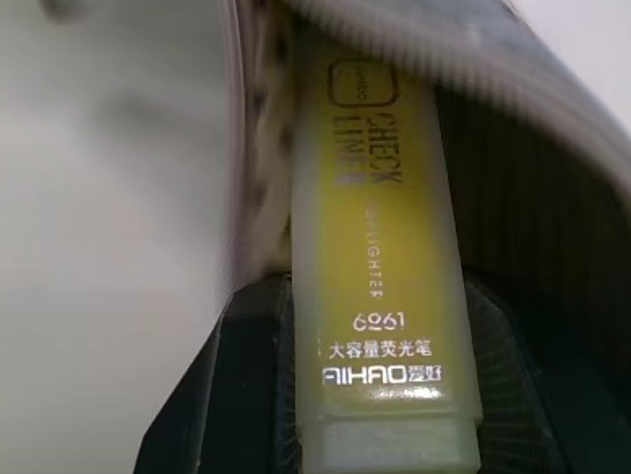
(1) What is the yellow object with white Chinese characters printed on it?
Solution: A highlighter
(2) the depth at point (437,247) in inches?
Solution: 3.5 inches.
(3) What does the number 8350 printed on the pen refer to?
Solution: The printed number is 6261, not 8350; it looks like a model number.
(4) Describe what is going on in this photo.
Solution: A black gripper is at the bottom of the view, around a highlighter that is partly inside an open zippered pouch. The pouch has a dark interior, and a plain pale surface fills the left side. The picture is somewhat blurry.
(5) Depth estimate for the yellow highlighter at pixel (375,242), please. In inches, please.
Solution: 3.5 inches.
